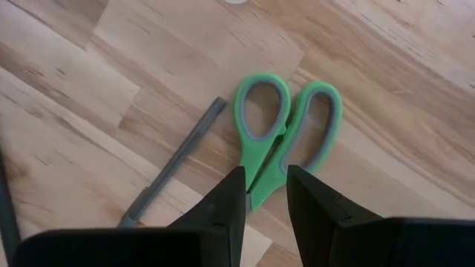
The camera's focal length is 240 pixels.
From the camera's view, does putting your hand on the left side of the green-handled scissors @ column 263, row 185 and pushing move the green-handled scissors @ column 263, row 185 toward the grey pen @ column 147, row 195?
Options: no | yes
no
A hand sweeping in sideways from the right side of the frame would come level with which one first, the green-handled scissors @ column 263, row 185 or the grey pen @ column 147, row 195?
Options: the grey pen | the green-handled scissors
the green-handled scissors
